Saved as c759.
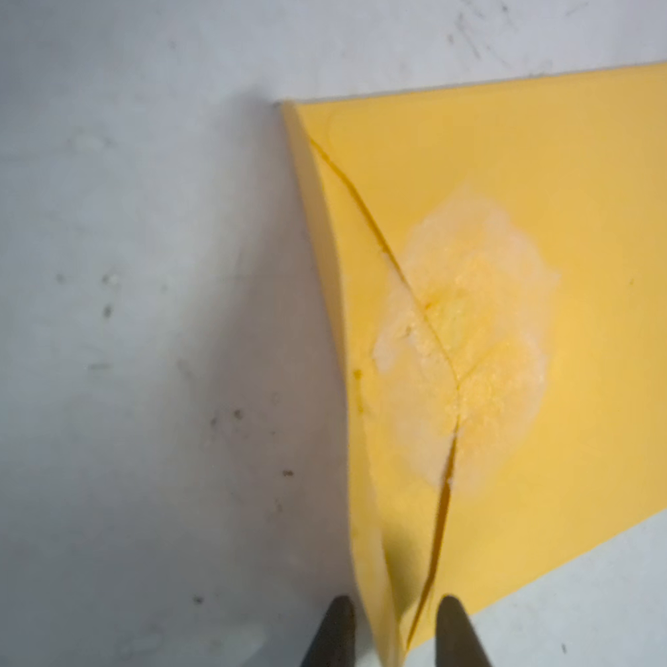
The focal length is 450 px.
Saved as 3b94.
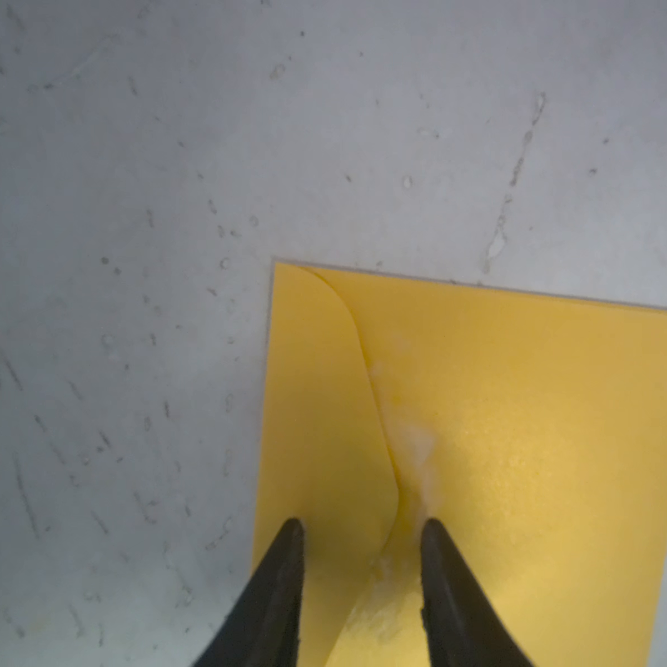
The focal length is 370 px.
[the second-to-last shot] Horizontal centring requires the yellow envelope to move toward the left.
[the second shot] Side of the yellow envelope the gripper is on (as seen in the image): left
